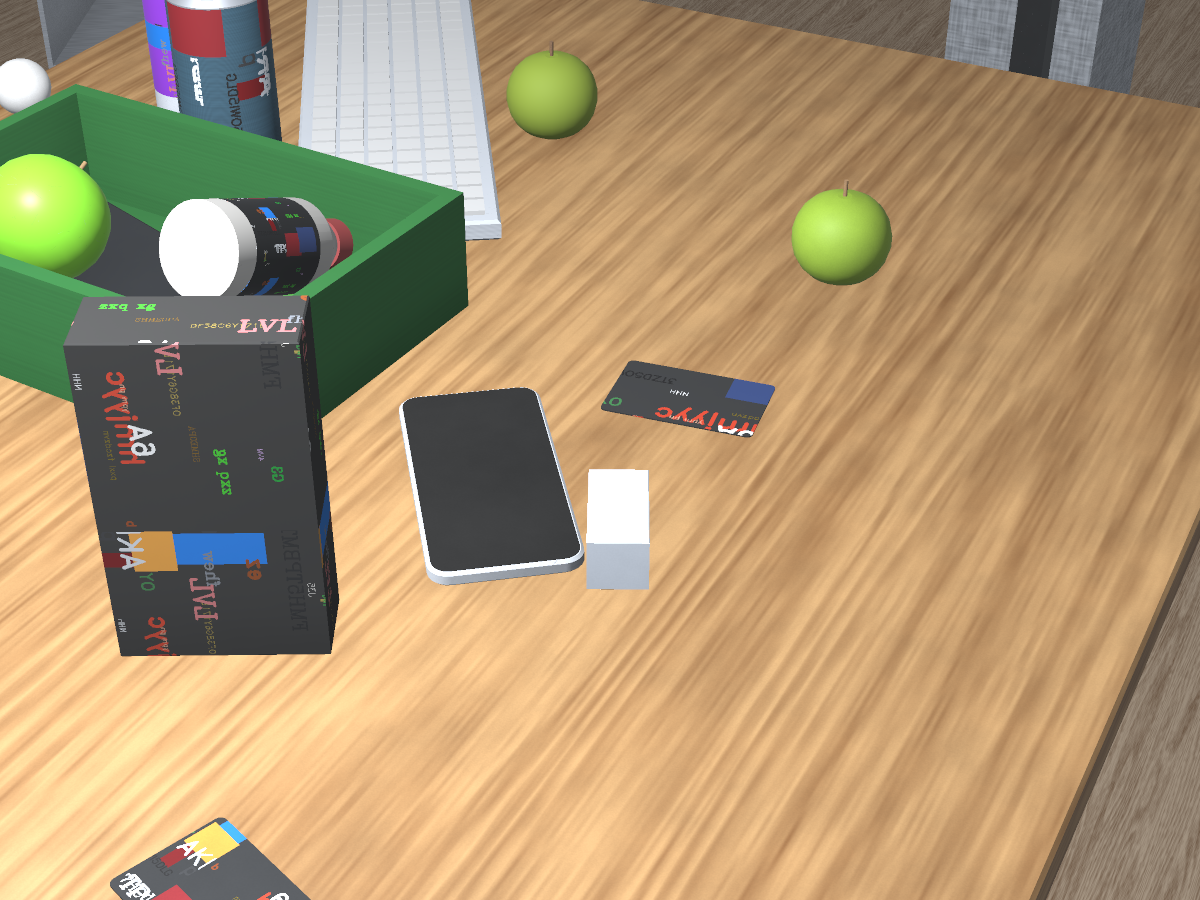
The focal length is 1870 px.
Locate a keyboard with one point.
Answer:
[402,96]

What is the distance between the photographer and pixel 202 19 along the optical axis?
1.198 m

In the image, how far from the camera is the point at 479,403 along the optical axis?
3.332 feet

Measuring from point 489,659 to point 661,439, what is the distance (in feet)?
0.648

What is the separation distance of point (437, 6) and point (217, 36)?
12.21 inches

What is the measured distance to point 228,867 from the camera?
0.748m

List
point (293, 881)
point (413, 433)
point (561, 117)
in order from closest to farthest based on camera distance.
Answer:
point (293, 881)
point (413, 433)
point (561, 117)

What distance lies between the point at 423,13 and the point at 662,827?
865 millimetres

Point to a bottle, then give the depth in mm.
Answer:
[249, 246], 996 mm

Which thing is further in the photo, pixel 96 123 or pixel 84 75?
pixel 84 75

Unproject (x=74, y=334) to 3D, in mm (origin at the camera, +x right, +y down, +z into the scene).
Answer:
(-215, -47, 766)

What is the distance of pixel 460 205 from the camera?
1.078 meters

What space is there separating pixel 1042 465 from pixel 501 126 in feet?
1.694

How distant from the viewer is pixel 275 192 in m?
1.142

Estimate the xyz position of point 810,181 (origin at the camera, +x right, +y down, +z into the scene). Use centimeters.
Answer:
(14.1, -18.0, 125.7)

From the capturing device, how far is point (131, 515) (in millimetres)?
809

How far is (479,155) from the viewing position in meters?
1.257

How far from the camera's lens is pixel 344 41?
4.632ft

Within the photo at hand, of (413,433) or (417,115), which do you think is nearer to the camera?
(413,433)
